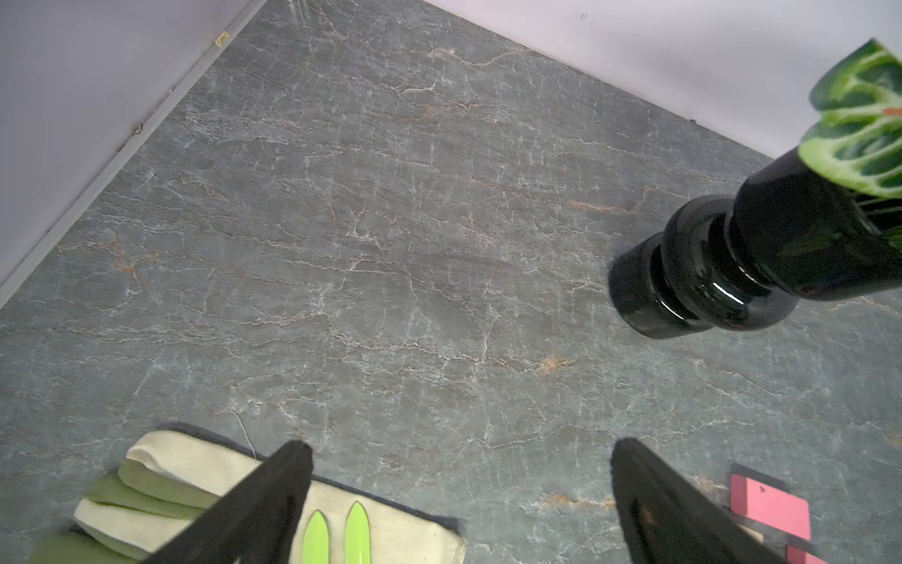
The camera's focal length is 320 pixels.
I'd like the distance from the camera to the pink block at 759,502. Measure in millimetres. Looking through the camera, the pink block at 759,502 is about 263 millimetres away.
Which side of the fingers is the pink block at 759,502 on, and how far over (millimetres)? I need to move sideways to line up with the pink block at 759,502, and the move is 253 millimetres right.
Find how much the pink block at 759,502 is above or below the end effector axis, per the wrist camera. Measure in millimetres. The up/down offset of the pink block at 759,502 from the tool axis, in the gripper's frame, is 188 millimetres down.
